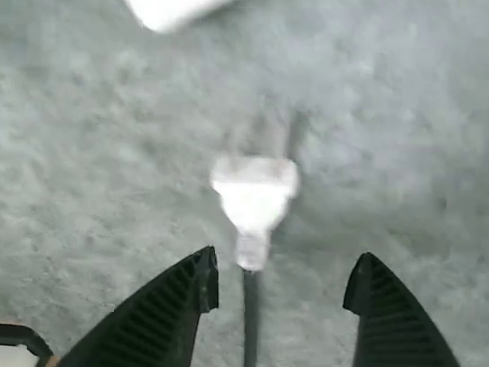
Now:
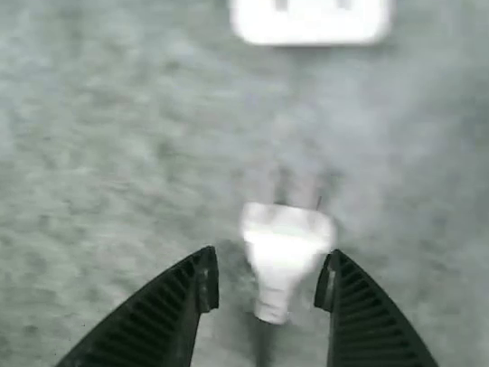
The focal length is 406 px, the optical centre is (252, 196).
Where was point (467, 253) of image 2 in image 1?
[469, 144]
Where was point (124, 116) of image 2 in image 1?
[106, 131]
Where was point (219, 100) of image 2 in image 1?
[173, 88]
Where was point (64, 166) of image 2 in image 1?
[82, 190]
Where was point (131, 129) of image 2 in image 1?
[117, 140]
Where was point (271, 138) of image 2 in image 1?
[230, 104]
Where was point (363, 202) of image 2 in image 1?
[340, 131]
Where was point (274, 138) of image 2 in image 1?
[233, 103]
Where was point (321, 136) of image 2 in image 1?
[272, 84]
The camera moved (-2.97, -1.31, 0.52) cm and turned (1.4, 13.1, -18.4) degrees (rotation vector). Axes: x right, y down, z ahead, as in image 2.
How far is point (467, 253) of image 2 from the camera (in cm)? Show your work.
In image 1: (469, 144)
Lens distortion: small
Without the rotation = (469, 144) rotated by (-1.4, -13.1, 18.4) degrees = (365, 209)
Disparity in x = 365 - 467 = -102 px
Pixels from centre = 365 - 252 = 113 px
Depth = (focal length * move right - pixels from centre * move ahead) / disparity = (406 * (-2.97) - 113 * 0.52) / (-102) = (-1205.82 - 58.76) / (-102) = -1264.58 / (-102) = 12.4 cm
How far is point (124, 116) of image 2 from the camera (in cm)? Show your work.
In image 1: (106, 131)
Lens distortion: small
Without the rotation = (106, 131) rotated by (-1.4, -13.1, 18.4) degrees = (24, 71)
Disparity in x = 24 - 124 = -100 px
Pixels from centre = 24 - 252 = -228 px
Depth = (focal length * move right - pixels from centre * move ahead) / disparity = (406 * (-2.97) - (-228) * 0.52) / (-100) = (-1205.82 - (-118.56)) / (-100) = -1087.26 / (-100) = 10.9 cm
